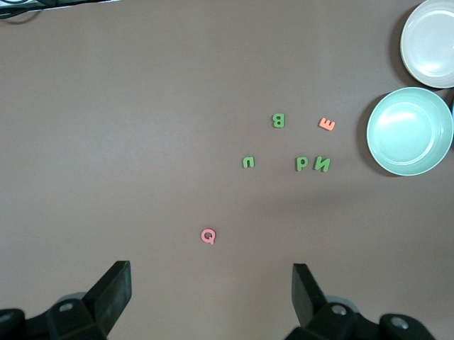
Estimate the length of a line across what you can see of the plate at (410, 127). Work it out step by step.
Actual span ≈ 19.8 cm
Edge pixels: (410, 87), (410, 175)
Apparent span = 175 − 87 = 88 px
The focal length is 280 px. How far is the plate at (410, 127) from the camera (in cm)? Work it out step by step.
Distance from the camera = focal length × actual span ÷ apparent span = 280 × 19.8 ÷ 88 = 63.0 cm
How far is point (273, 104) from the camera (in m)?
0.631
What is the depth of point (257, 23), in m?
0.616
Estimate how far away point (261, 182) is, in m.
0.646
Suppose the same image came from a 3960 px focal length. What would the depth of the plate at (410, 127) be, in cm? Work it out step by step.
Distance from the camera = focal length × actual span ÷ apparent span = 3960 × 19.8 ÷ 88 = 891.0 cm
